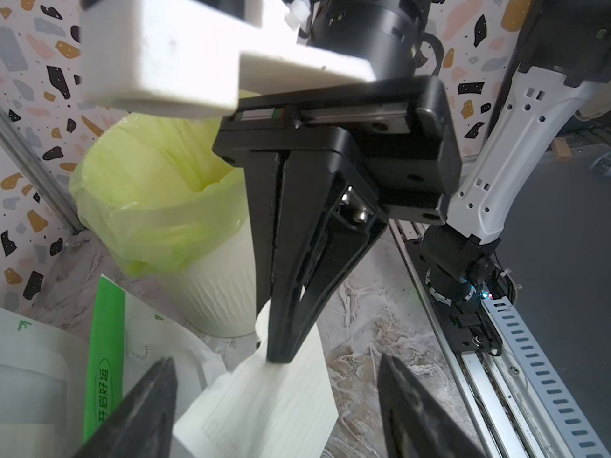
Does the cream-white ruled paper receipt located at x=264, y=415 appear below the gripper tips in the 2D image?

Yes.

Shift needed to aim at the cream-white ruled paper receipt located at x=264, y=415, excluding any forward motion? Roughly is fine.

Pointing the fingers straight at the cream-white ruled paper receipt located at x=264, y=415 calls for a shift of 6 millimeters left and 39 millimeters down.

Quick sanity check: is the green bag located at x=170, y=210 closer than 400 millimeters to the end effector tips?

Yes

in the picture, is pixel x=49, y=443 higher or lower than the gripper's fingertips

Pixel x=49, y=443 is lower in the picture.

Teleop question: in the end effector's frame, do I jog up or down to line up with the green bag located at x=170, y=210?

For pointing at the green bag located at x=170, y=210, the required vertical shift in the gripper frame is down.

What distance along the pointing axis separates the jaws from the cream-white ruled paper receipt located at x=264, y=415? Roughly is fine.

The gripper's remaining advance to be level with the cream-white ruled paper receipt located at x=264, y=415 is 11 millimeters.

